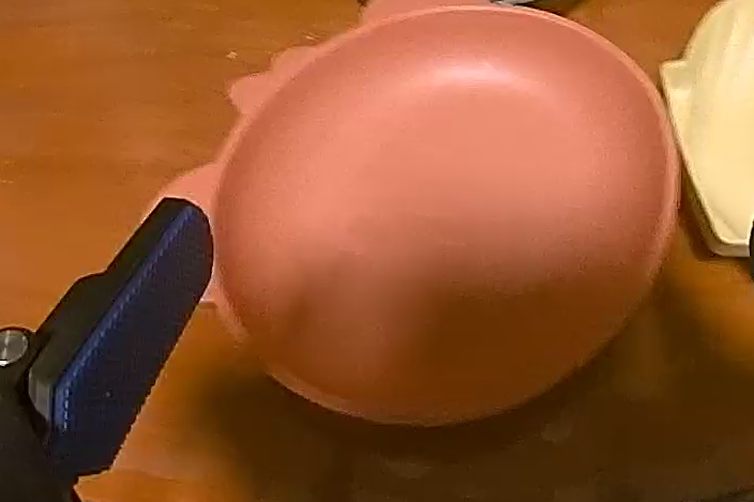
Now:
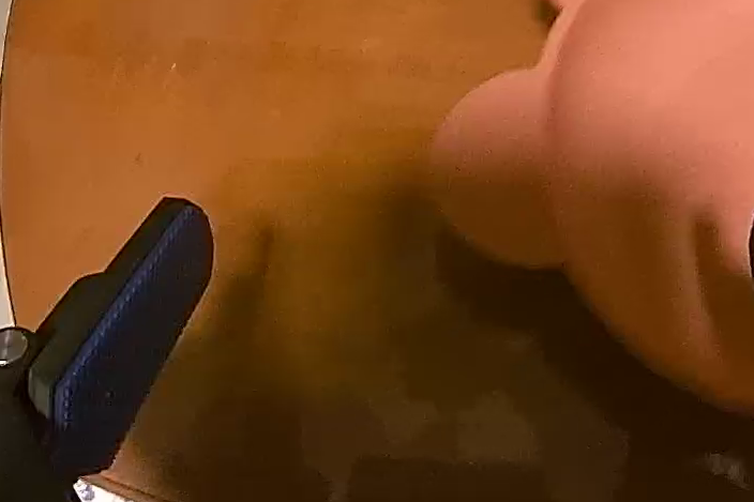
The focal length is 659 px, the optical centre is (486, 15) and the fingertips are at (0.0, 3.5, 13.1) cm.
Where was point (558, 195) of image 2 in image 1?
[225, 283]
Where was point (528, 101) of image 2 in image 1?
[200, 201]
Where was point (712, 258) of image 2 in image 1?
[364, 319]
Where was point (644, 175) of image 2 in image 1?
[295, 258]
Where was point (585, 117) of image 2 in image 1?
[245, 215]
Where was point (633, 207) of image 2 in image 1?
[286, 286]
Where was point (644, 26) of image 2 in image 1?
[301, 130]
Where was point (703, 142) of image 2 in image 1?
[356, 221]
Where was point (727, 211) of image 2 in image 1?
[372, 275]
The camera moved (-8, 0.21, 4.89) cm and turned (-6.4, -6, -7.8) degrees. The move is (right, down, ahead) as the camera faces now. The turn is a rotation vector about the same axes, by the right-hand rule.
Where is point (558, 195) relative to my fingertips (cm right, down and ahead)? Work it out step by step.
In image 1: (225, 283)
Lens distortion: too large to triangulate
Depth ≈ 12.8 cm
Right of the camera = (x − centre x) × depth ÷ focal length = (558 − 486) × 12.8 ÷ 659 = 1.4 cm
Down from the camera = (y − centre y) × depth ÷ focal length = (195 − 15) × 12.8 ÷ 659 = 3.5 cm
From the fingertips = (right, down, depth) − fingertips = (1.4, 3.5, 12.8) − (0.0, 3.5, 13.1) = (1.4, 0.0, -0.3) cm
Between the fingers? yes
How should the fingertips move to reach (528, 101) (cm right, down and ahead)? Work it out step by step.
In image 1: (200, 201)
Lens distortion: too large to triangulate
Depth ≈ 14.4 cm
Right of the camera = (x − centre x) × depth ÷ focal length = (528 − 486) × 14.4 ÷ 659 = 0.9 cm
Down from the camera = (y − centre y) × depth ÷ focal length = (101 − 15) × 14.4 ÷ 659 = 1.9 cm
From the fingertips = (right, down, depth) − fingertips = (0.9, 1.9, 14.4) − (0.0, 3.5, 13.1) = (0.9, -1.6, 1.3) cm
Between the fingers? no
